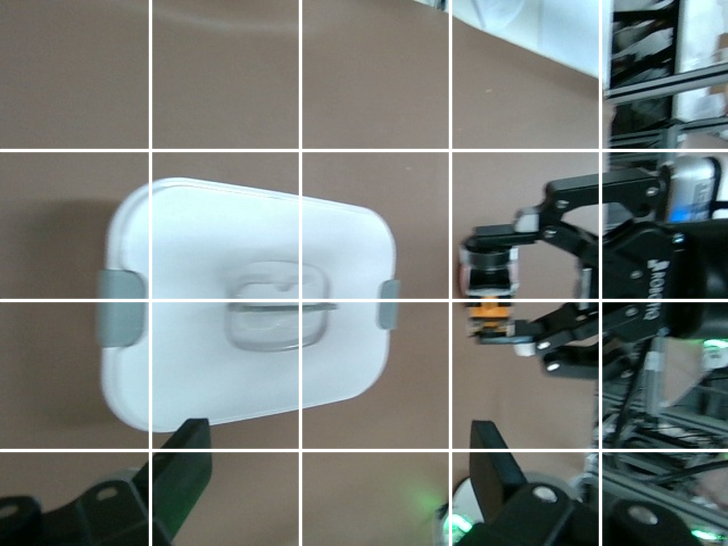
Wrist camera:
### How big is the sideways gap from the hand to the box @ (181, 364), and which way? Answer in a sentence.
Seen from the wrist camera, the box @ (181, 364) is offset from the fingertips by 6.5 inches to the left.

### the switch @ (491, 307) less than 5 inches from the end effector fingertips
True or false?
False

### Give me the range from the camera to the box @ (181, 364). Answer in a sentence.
The box @ (181, 364) appears at a camera distance of 16.2 inches.

